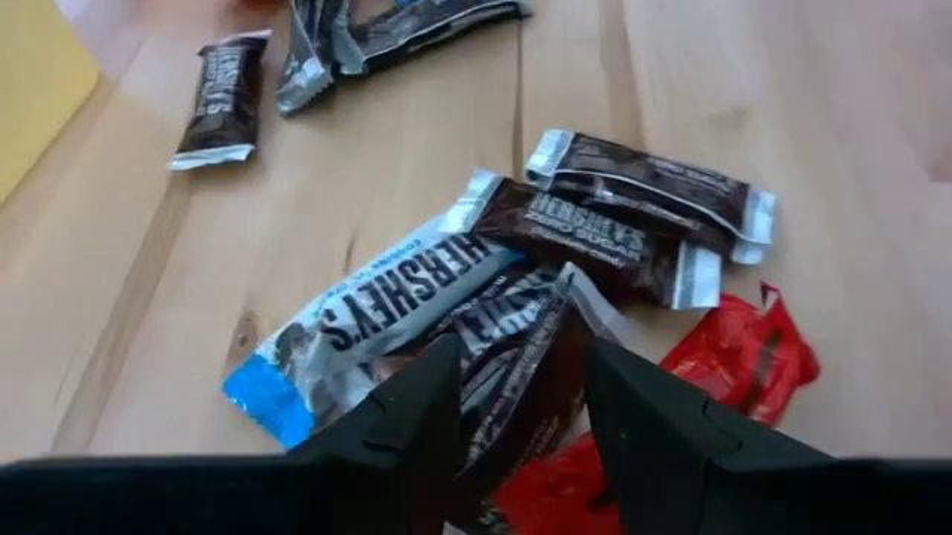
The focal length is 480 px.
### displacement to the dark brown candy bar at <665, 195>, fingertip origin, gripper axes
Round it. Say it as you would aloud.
Right: two inches, up: one inch, forward: two inches.

